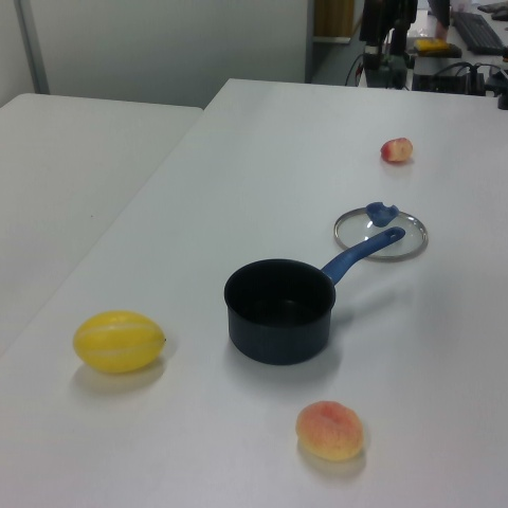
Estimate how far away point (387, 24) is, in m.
0.94
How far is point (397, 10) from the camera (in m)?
0.94
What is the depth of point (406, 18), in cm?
98.4
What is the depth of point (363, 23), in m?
0.93
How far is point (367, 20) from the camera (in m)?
0.92
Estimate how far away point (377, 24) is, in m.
0.92
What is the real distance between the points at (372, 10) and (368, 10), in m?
0.005
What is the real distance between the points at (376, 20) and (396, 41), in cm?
12.8
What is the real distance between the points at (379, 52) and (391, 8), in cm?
6.1
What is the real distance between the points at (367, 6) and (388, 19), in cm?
4.5
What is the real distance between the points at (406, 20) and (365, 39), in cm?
10.6
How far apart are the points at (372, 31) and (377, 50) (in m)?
0.03
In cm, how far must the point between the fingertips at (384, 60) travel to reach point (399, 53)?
4.3
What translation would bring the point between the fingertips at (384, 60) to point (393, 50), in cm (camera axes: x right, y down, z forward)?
2.2, -2.5, 2.8
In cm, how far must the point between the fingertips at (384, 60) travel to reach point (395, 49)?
4.4
